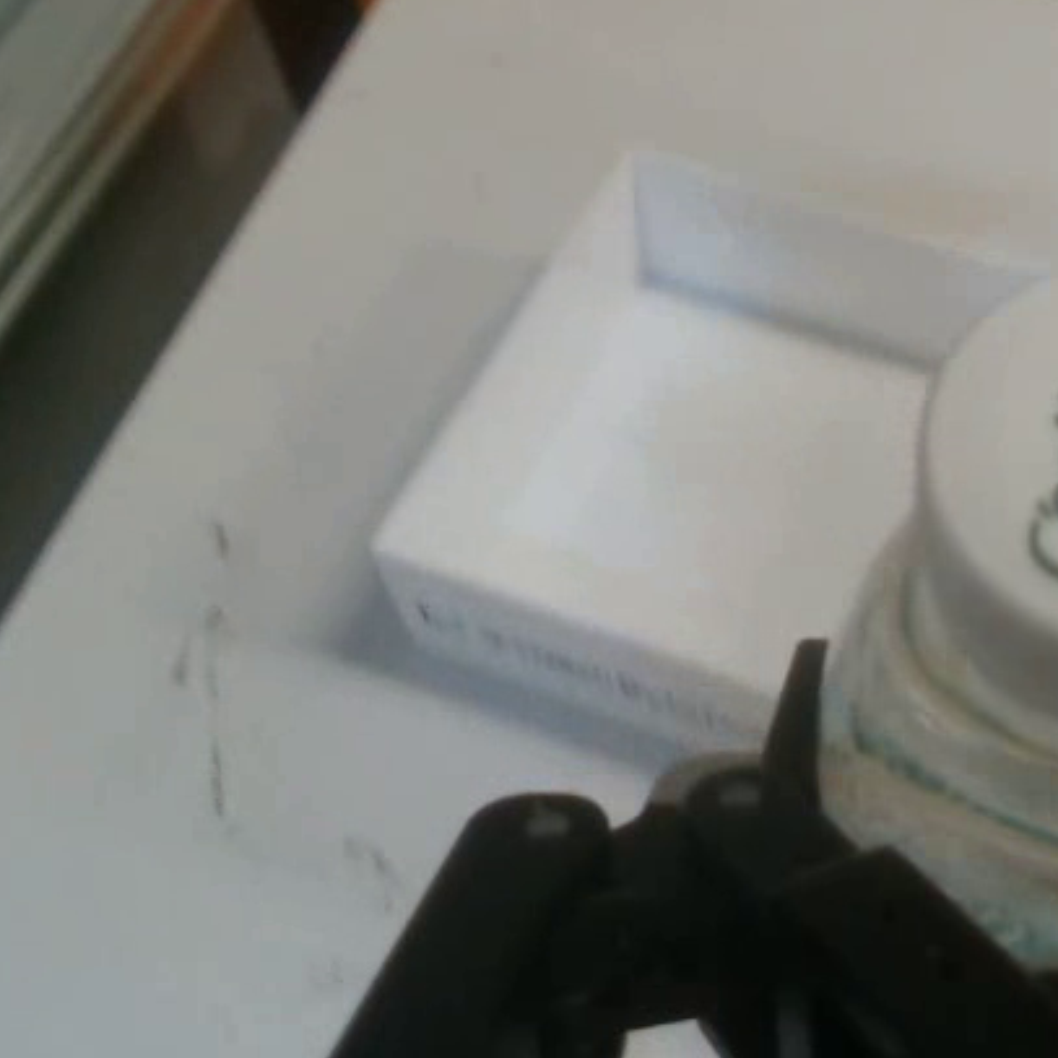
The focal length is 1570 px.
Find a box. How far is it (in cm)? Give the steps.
Location: (658, 495)
Edge pixels: (546, 689), (823, 209)
Size in pixels = sqrt((823 - 546)^2 + (689 - 209)^2) = 554 px
Physical size ≈ 21.4 cm
Distance from the camera = focal length * physical size / size in pixels = 1570 * 21.4 / 554 = 60.6 cm
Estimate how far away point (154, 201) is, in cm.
107.4
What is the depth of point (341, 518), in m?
0.628
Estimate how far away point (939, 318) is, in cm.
64.1
